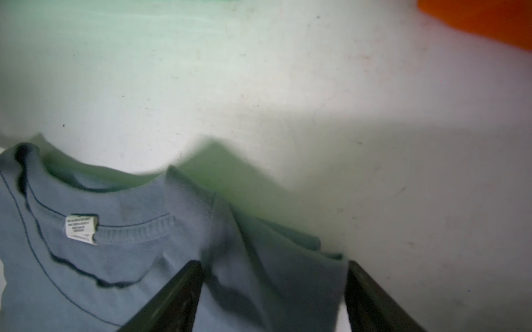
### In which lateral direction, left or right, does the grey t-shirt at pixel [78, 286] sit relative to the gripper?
Hmm, left.

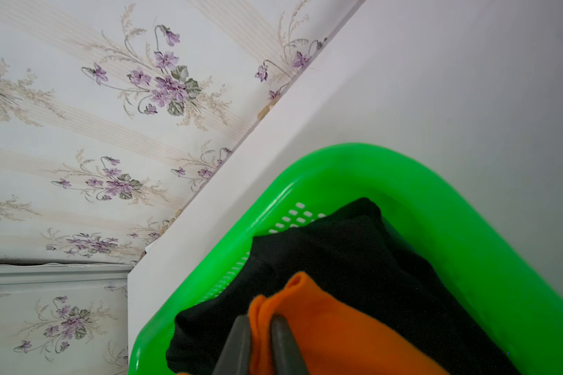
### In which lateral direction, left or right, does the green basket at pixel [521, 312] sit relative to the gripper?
Hmm, right.

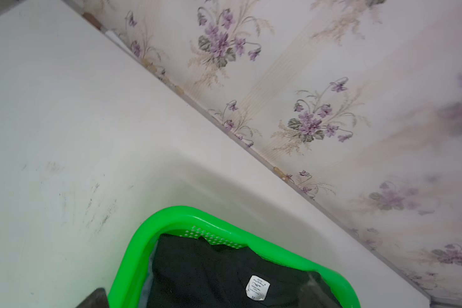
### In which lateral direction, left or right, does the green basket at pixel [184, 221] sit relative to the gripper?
Hmm, left.

